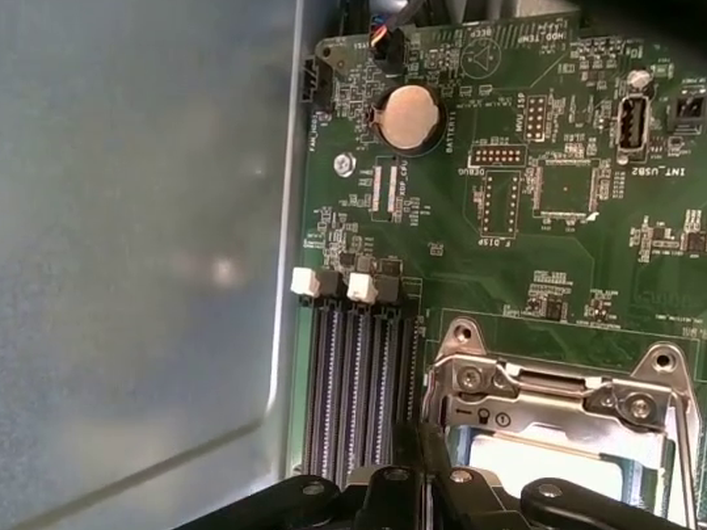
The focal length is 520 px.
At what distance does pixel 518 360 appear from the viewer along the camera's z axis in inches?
5.91

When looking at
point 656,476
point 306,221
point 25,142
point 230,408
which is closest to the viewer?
point 25,142

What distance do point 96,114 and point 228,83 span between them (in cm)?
4.6

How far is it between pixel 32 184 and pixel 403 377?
0.112 metres

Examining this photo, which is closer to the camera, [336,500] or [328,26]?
[336,500]

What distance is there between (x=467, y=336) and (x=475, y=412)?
23 millimetres

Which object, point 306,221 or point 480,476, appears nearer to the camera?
point 480,476

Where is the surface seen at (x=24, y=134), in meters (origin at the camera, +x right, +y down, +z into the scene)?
(-0.064, -0.025, 0.103)

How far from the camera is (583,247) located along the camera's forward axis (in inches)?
5.63

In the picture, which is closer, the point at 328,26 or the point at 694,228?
the point at 694,228

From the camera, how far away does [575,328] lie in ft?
0.473

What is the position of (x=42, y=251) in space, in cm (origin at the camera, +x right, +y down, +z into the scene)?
(-6.3, -0.3, 10.8)

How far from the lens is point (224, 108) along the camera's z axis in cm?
15.2

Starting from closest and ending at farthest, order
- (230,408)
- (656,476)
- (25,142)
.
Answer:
(25,142), (656,476), (230,408)

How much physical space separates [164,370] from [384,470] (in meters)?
0.065

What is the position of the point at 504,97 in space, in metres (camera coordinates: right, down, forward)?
(0.045, -0.050, 0.153)

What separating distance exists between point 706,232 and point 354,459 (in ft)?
0.412

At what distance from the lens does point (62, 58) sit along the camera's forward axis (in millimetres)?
108

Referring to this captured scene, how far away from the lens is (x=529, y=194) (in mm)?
150

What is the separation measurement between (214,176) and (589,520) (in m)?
0.126

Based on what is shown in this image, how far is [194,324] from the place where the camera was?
148 mm

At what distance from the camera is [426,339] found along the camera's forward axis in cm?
16.4

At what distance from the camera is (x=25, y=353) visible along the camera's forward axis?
106 millimetres
